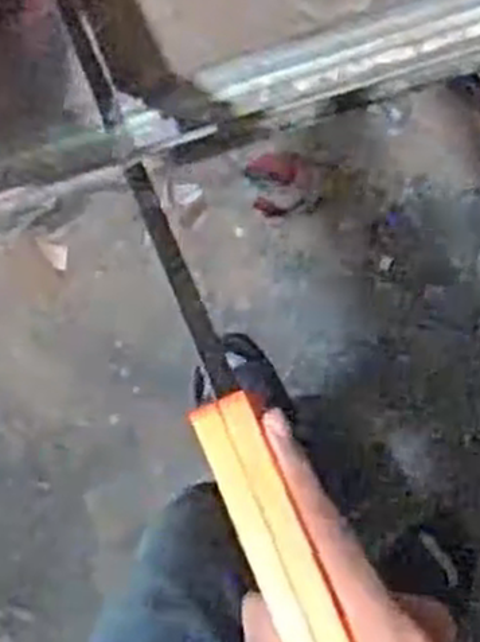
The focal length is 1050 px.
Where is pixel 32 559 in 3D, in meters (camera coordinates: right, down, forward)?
(-0.273, 0.313, 1.401)

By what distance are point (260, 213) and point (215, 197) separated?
0.202 ft

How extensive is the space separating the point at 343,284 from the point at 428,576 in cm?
38.0

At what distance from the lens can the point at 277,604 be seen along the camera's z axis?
373 millimetres

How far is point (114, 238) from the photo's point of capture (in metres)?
1.349

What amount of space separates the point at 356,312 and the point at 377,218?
0.124 m

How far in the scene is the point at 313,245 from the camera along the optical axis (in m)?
1.338

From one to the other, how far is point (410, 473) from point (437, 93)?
1.569ft

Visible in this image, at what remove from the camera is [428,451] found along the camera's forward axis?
52.51 inches

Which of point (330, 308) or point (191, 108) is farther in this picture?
point (330, 308)

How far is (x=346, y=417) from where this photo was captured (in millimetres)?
1363

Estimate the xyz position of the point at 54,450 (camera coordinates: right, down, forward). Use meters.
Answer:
(-0.244, 0.169, 1.392)

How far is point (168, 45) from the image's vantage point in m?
0.498

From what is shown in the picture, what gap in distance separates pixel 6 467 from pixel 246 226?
0.453 metres

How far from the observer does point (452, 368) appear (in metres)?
1.330

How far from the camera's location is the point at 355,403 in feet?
4.466

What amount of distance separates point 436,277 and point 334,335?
0.491ft

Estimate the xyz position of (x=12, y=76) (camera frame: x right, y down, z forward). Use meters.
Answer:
(-0.113, -0.122, 0.517)

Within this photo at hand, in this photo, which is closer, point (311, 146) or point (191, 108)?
point (191, 108)

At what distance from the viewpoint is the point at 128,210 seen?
132.5 cm
